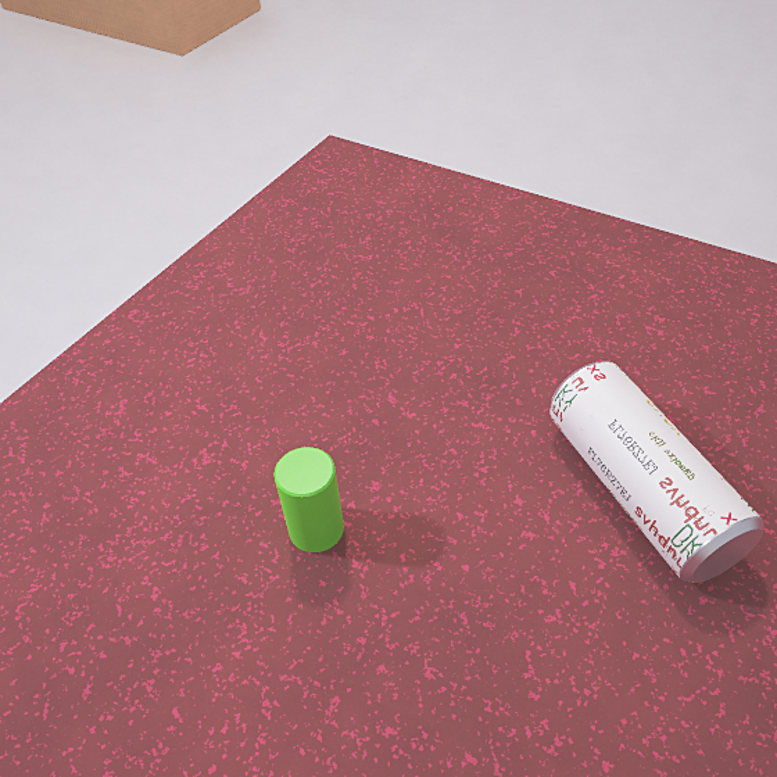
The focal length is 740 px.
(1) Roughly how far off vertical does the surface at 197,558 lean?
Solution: 90 deg
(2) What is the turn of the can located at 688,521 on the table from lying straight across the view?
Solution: 65 deg
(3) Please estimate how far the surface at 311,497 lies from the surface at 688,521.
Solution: 19.8 centimetres
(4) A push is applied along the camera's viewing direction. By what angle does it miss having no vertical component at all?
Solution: 48 deg
